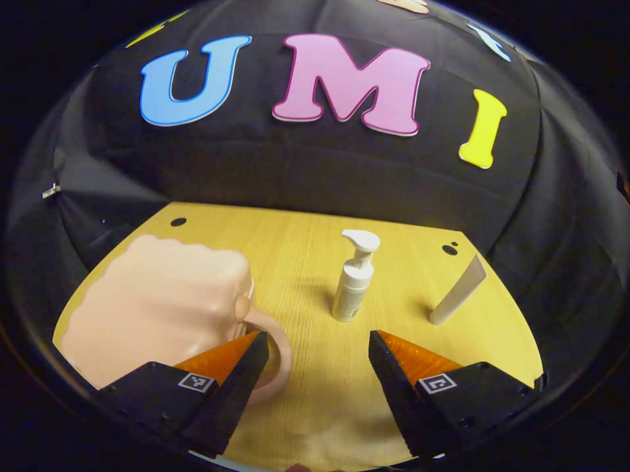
further back: the desk seen at (308, 387) or the spot at (349, 215)	The spot at (349, 215)
the spot at (356, 347) depth value	29.7 cm
larger camera distance the spot at (333, 87) or the spot at (482, 277)	The spot at (333, 87)
the spot at (197, 204) camera distance	71.3 cm
the spot at (229, 248) distance to camera	51.0 cm
the spot at (380, 271) depth from viewpoint	46.7 cm
est. distance the desk seen at (308, 387) to the spot at (229, 248)	40.7 cm
Euclidean distance the spot at (482, 277) to the spot at (380, 271)	25.7 cm
